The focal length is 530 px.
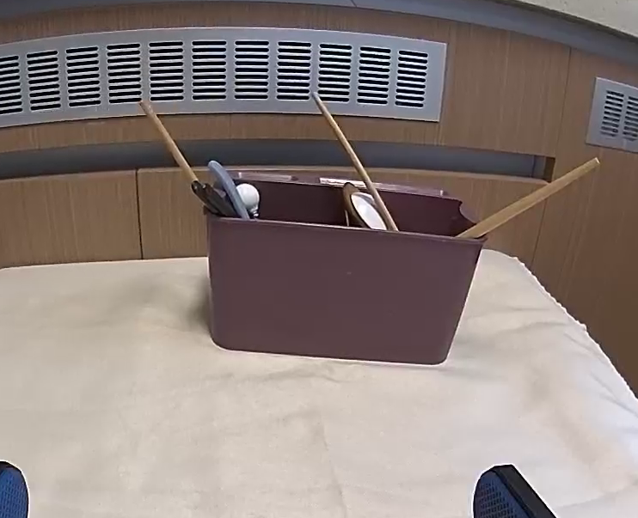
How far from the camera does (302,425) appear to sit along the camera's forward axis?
31.5 centimetres

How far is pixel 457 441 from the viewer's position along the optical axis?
31.1 cm

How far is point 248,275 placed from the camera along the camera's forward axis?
0.347 metres

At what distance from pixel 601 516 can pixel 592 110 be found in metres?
0.445

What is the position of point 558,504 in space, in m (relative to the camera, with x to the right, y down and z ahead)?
(0.146, 0.138, 0.264)

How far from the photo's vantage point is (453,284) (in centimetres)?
35.3

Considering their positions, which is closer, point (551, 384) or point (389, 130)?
point (551, 384)

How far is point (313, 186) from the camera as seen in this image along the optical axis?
1.305 feet

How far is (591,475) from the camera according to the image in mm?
282

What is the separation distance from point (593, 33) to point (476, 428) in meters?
0.447

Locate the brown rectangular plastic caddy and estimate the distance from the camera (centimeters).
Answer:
(337, 291), 35.4 centimeters

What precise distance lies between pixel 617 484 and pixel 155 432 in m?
0.293

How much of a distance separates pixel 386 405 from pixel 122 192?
31.2 cm

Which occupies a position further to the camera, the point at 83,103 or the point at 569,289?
the point at 569,289

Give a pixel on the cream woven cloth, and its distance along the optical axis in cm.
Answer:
[247,467], 27.9 cm

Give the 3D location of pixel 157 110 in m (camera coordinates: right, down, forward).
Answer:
(-0.141, -0.136, 0.447)

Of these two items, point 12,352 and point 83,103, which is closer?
point 12,352

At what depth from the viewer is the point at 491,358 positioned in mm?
392

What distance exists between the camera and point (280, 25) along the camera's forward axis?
43.9cm
